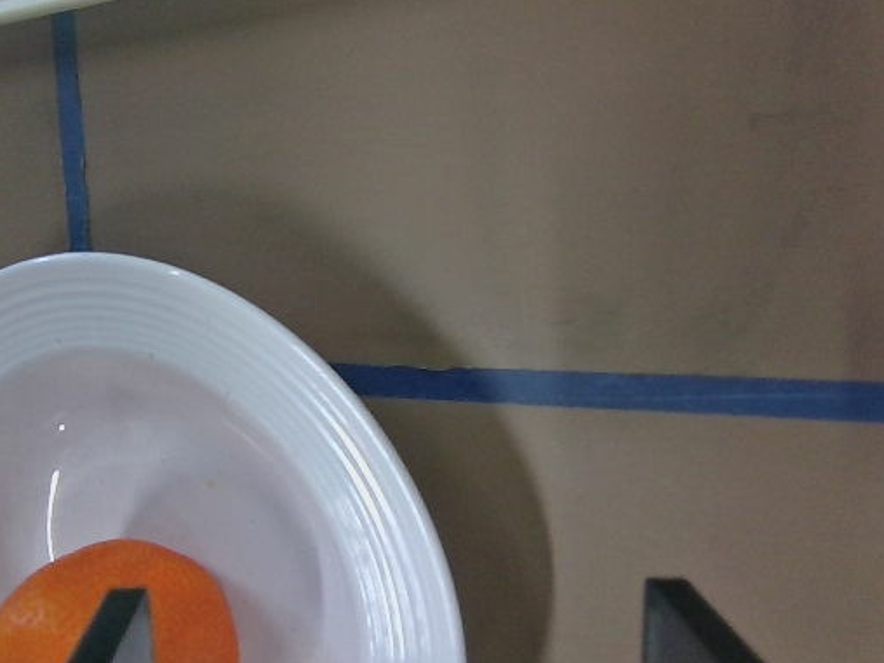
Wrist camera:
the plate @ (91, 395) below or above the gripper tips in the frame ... above
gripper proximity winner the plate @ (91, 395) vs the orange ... the orange
